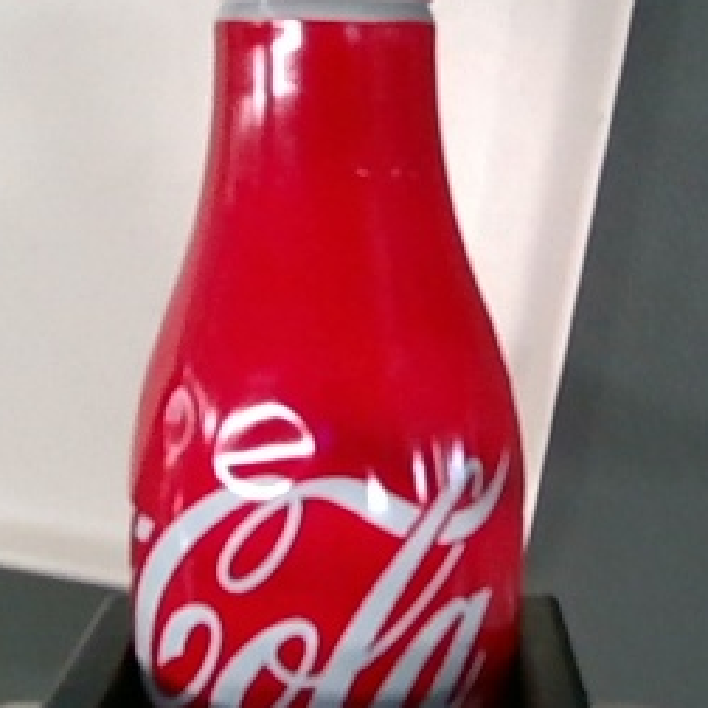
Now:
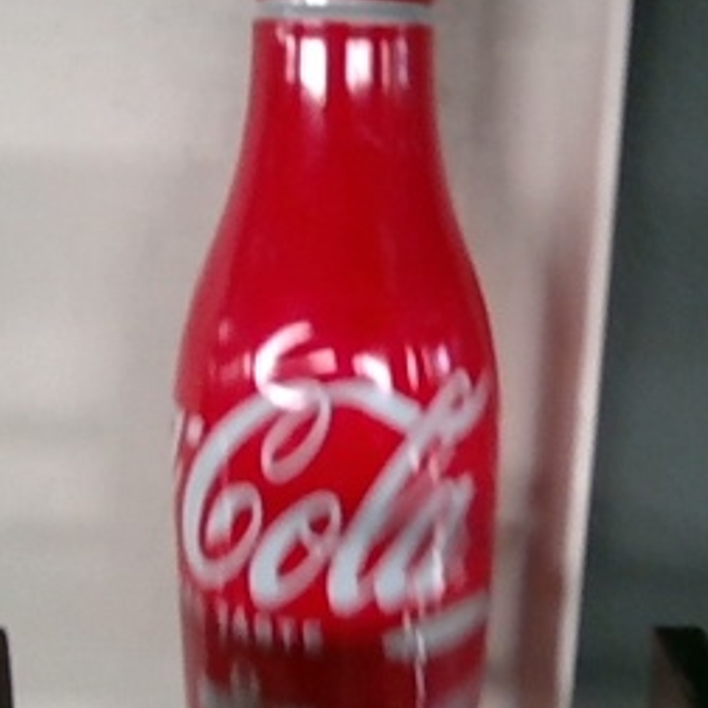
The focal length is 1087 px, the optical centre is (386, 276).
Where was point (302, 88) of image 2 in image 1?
moved
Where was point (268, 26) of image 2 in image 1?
moved
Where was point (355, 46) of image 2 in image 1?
moved
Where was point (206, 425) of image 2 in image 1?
moved
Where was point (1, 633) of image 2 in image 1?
on the gripper
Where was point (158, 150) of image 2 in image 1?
out of view
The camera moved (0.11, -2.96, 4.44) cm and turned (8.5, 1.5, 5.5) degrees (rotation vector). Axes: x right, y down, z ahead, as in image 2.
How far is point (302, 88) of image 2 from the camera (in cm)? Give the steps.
In image 1: it moved, so can't triangulate
Depth by eye: about 15.4 cm
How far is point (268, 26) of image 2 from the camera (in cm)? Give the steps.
In image 1: it moved, so can't triangulate
Depth by eye: about 15.7 cm
